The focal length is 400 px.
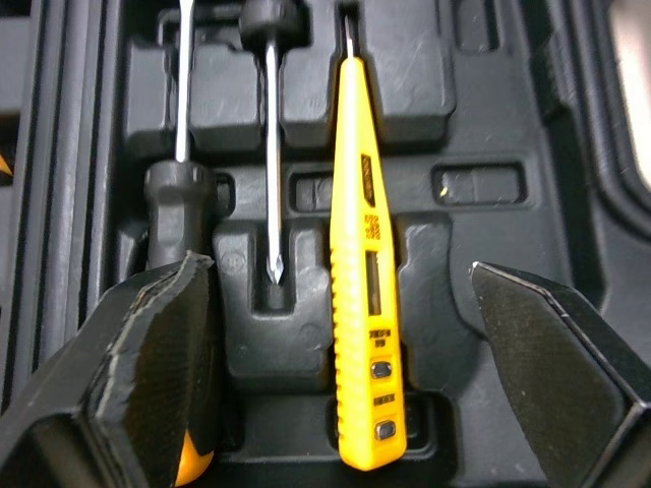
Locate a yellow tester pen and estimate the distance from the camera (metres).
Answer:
(362, 275), 0.104 metres

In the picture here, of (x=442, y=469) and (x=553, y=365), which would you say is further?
(x=442, y=469)

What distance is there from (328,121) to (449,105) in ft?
0.115

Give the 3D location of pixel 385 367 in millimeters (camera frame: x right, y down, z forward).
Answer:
(16, 33, 105)

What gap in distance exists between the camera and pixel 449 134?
0.411 feet

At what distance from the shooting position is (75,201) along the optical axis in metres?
0.115

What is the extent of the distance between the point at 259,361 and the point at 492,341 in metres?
0.061

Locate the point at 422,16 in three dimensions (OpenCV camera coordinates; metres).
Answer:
(0.029, -0.066, 0.117)

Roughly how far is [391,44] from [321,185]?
0.046 metres

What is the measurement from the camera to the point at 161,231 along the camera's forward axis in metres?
0.114

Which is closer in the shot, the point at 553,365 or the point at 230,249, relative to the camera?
the point at 553,365

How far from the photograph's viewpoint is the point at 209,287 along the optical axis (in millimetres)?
105

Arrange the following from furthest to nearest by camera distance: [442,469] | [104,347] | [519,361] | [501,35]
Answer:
[501,35] > [442,469] > [519,361] > [104,347]

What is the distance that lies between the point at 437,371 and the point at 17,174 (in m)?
0.132

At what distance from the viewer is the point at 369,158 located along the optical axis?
0.375 feet

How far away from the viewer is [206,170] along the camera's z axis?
11.7 cm

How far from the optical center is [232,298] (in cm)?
11.4

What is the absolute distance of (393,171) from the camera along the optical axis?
125mm
